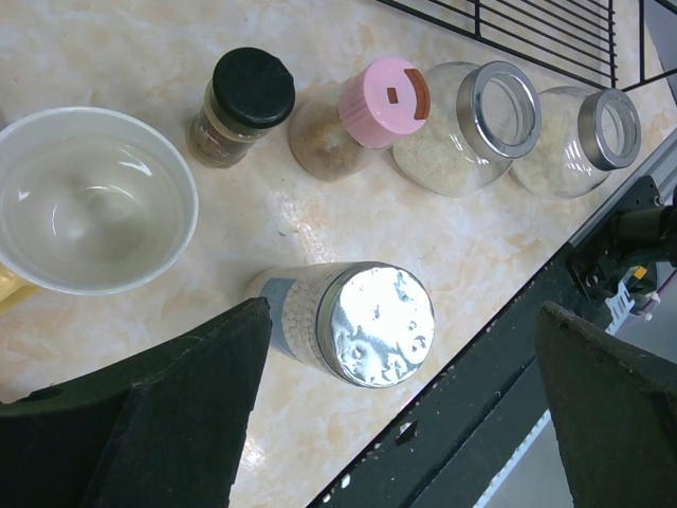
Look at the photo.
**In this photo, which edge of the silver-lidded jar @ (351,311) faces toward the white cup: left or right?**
left

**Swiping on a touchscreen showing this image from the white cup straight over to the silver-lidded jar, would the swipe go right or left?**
right

